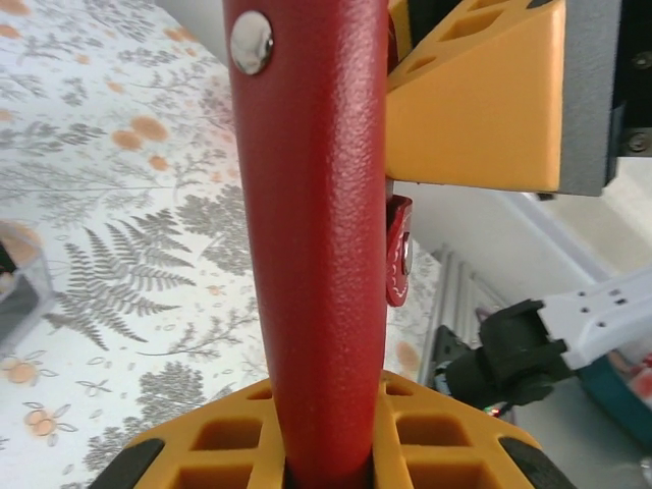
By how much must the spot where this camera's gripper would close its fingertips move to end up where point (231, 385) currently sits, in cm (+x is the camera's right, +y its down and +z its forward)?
(-7.5, 7.9, 23.1)

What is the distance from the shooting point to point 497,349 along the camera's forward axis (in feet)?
1.332

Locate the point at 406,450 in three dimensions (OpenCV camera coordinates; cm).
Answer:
(1.3, 3.1, 5.9)

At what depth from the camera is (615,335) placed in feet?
1.167

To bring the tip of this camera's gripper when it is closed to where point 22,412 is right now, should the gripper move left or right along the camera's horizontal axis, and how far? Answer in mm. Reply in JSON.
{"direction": "left", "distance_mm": 178}

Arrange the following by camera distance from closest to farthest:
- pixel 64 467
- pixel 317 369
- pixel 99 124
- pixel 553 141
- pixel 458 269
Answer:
1. pixel 317 369
2. pixel 553 141
3. pixel 64 467
4. pixel 99 124
5. pixel 458 269

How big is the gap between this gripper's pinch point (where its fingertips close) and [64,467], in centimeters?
22.5

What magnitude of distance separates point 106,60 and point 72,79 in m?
0.074

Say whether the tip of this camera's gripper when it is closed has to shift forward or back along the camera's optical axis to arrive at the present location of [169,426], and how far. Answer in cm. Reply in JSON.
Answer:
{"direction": "back", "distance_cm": 2.6}

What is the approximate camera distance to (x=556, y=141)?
0.076 meters

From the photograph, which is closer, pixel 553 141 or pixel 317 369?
pixel 317 369

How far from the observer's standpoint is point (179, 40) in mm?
626

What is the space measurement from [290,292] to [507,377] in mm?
411

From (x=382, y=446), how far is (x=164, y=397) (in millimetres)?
269

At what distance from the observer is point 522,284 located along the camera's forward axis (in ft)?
2.538

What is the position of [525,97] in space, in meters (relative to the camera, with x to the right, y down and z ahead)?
(0.037, -0.027, 0.072)

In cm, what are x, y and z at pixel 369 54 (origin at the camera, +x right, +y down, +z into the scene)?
(0.5, -2.1, 4.5)

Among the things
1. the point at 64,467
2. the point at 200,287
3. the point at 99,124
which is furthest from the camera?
the point at 99,124

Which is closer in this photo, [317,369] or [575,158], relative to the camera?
[317,369]

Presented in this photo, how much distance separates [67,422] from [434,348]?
411 millimetres

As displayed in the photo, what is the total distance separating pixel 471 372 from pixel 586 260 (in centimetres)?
43.7

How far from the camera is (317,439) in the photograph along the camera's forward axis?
0.054 meters

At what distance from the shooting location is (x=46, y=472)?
0.224m

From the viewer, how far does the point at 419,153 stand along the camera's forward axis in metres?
0.080

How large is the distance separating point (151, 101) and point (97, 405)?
1.210ft

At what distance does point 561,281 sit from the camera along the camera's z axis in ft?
2.459

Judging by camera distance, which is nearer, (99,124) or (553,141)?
(553,141)
